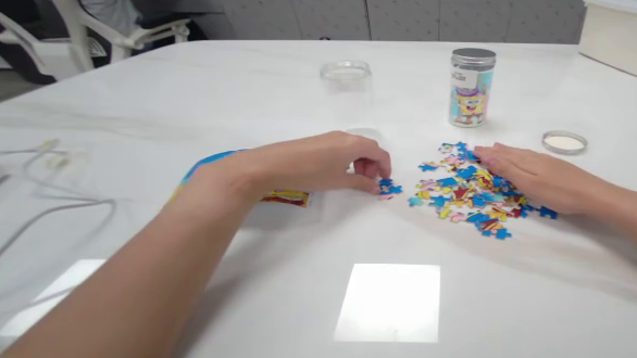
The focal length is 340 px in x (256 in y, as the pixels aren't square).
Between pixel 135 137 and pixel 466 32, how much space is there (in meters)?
1.90

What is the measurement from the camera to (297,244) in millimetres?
312

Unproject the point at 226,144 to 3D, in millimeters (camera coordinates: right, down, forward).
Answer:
(-104, -57, 481)

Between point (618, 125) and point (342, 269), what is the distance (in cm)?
42.3

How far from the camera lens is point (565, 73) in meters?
0.54

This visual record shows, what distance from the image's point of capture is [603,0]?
501mm

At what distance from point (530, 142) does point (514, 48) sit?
0.51 meters

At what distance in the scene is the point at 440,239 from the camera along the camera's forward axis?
0.903 ft

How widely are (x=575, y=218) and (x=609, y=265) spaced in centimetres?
6.3

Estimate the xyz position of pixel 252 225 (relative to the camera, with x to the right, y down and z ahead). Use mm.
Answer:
(-53, 54, 350)

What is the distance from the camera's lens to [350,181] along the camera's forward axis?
32.0cm

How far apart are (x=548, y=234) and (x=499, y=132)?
0.21 metres

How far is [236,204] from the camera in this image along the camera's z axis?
0.26 meters

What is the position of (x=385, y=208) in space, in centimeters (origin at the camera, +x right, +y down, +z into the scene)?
(6.2, 3.7, 32.1)

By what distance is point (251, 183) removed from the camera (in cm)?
26.5

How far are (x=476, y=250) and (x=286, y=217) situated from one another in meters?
0.18

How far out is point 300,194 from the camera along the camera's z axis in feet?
1.11

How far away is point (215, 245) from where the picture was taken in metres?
0.26
